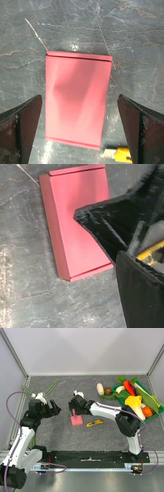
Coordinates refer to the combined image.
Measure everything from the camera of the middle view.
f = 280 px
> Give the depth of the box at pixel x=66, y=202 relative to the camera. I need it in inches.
12.3 inches.
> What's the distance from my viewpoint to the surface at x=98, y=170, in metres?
0.337 metres.
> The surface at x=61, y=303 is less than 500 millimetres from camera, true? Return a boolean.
True
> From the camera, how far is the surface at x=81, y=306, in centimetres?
36.6 centimetres.
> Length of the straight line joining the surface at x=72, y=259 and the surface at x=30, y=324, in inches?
3.6 inches.
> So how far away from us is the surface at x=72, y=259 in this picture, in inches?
12.6 inches.
